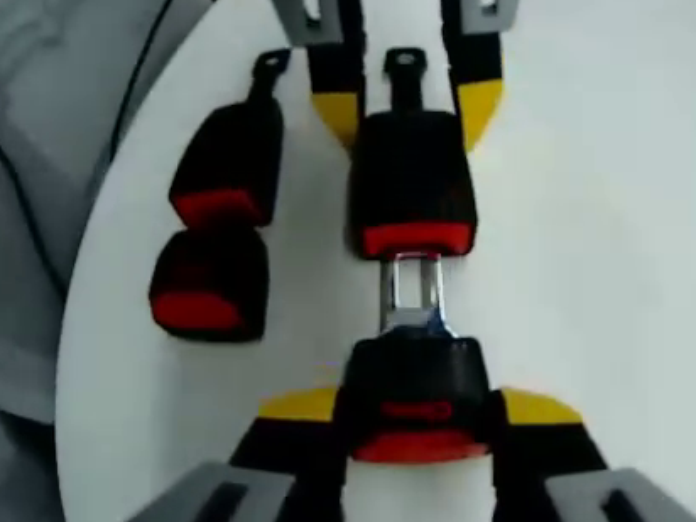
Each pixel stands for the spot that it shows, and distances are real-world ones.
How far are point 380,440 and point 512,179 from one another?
0.142 meters

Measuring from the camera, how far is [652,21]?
0.777ft

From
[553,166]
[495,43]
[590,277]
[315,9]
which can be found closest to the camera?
[495,43]

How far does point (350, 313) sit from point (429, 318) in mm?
35

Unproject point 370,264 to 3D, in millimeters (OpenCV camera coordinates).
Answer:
(10, 2, 163)

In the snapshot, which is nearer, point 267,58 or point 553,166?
point 553,166

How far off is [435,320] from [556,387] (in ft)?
0.205

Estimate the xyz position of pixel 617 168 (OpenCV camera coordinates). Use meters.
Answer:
(0.159, -0.054, 0.164)

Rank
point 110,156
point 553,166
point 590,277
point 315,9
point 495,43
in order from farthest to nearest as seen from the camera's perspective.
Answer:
1. point 315,9
2. point 110,156
3. point 553,166
4. point 590,277
5. point 495,43

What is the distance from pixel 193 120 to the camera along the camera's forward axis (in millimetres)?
225

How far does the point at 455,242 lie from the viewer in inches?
5.56

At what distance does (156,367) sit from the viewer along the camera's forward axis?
0.157m

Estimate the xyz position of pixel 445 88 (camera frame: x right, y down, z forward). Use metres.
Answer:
(0.060, -0.111, 0.204)

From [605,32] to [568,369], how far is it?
32.0 cm

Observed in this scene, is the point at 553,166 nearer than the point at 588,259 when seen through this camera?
No

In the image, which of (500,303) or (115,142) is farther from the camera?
(115,142)

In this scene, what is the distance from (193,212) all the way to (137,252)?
0.058 m

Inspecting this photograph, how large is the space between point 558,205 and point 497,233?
40 mm

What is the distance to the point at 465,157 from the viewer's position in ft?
0.485

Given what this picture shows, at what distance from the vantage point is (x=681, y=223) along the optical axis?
142mm

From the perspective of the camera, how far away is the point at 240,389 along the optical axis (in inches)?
5.82

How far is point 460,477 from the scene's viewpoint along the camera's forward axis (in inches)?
4.73

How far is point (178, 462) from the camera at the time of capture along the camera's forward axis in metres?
0.137
